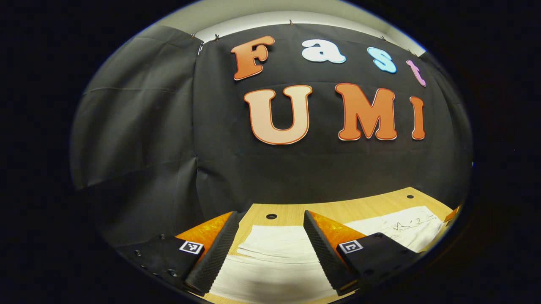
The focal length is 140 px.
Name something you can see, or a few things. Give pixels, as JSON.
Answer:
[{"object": "table", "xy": [291, 213]}, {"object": "white trousers", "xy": [274, 257]}]

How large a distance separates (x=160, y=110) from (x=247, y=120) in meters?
0.46

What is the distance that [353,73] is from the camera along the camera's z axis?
0.49 metres

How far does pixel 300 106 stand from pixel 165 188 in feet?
2.55

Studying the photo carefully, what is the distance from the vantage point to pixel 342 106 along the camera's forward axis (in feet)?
1.85

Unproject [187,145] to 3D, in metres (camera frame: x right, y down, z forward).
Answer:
(-0.426, -0.055, 0.605)

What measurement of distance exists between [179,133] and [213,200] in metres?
0.44

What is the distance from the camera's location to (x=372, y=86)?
0.47 metres

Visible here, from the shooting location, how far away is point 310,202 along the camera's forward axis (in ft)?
2.26

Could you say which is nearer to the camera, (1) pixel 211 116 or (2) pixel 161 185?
(2) pixel 161 185

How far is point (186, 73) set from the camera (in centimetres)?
54.6

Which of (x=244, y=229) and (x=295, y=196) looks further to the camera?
(x=295, y=196)

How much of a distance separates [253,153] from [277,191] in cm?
26.8

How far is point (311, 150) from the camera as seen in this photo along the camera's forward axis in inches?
25.49

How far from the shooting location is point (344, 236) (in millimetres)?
76

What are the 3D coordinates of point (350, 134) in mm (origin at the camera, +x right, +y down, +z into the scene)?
(399, -112, 578)

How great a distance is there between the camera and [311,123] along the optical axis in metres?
0.62
